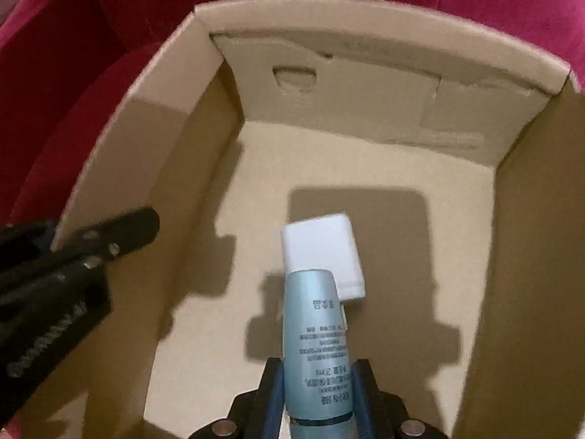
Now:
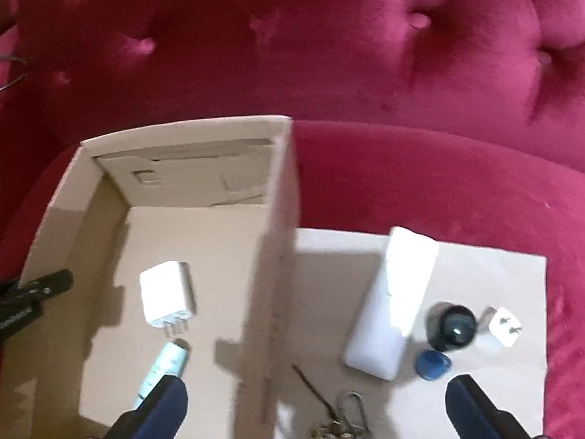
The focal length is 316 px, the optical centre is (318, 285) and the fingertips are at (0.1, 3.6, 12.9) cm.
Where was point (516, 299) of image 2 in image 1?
out of view
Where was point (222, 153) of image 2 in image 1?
[448, 74]
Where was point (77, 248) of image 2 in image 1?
[167, 172]
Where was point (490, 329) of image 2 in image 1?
out of view
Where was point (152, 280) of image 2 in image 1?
[308, 238]
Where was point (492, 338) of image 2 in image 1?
out of view
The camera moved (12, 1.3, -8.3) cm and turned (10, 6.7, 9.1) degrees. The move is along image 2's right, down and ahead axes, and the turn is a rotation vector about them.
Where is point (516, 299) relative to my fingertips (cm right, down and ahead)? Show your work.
Match in image 1: out of view, so can't triangulate
Estimated depth: about 26.8 cm
Right of the camera: about 19.5 cm
Down from the camera: about 1.4 cm
From the fingertips = (right, down, depth) - fingertips = (19.5, 1.4, 26.8) - (0.1, 3.6, 12.9) = (19.4, -2.2, 13.9) cm
Between the fingers? no
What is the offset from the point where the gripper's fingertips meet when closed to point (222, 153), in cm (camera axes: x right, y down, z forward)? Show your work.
Match in image 1: (448, 74)
Lens distortion: too large to triangulate
Estimated depth: about 24.5 cm
Right of the camera: about -8.3 cm
Down from the camera: about -11.3 cm
From the fingertips = (right, down, depth) - fingertips = (-8.3, -11.3, 24.5) - (0.1, 3.6, 12.9) = (-8.4, -14.9, 11.6) cm
Between the fingers? no
